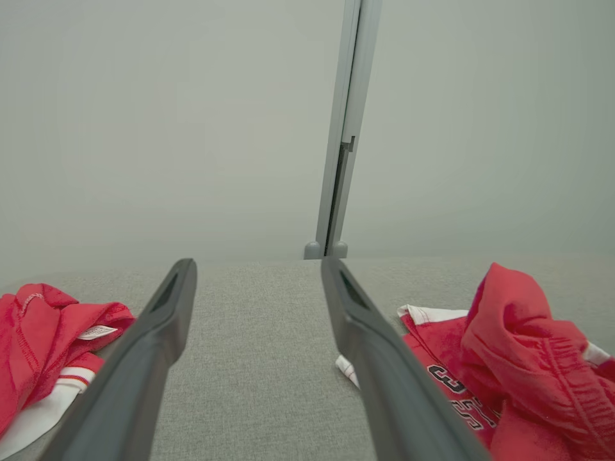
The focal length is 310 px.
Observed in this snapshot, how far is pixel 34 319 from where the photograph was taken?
0.740 feet

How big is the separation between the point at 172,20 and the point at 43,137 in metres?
0.340

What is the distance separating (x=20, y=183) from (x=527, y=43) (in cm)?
112.7

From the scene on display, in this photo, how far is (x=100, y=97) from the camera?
1.869 ft

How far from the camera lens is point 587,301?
17.78 inches

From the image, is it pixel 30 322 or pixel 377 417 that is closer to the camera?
pixel 377 417

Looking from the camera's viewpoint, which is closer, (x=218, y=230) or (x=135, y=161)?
(x=135, y=161)

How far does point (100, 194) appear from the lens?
63.8 cm

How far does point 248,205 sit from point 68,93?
0.421 meters

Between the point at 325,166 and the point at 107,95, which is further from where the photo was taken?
the point at 325,166

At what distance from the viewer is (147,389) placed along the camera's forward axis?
61mm

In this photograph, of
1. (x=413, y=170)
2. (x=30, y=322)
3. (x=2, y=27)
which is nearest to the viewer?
(x=30, y=322)

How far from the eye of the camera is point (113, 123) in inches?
23.35

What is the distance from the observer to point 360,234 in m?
0.848

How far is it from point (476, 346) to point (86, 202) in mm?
738

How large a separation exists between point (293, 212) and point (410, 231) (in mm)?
325

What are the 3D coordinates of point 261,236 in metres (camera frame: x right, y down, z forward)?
(-0.115, 0.016, 0.778)

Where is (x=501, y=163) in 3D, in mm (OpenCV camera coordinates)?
(481, -166, 849)

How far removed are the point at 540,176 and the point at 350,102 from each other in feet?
1.842

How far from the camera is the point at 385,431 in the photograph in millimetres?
64

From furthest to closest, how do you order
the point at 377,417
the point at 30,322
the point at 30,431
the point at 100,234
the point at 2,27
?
1. the point at 100,234
2. the point at 2,27
3. the point at 30,322
4. the point at 30,431
5. the point at 377,417

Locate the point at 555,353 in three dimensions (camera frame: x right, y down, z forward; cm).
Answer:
(15.2, 7.6, 20.4)

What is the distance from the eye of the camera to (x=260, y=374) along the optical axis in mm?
266
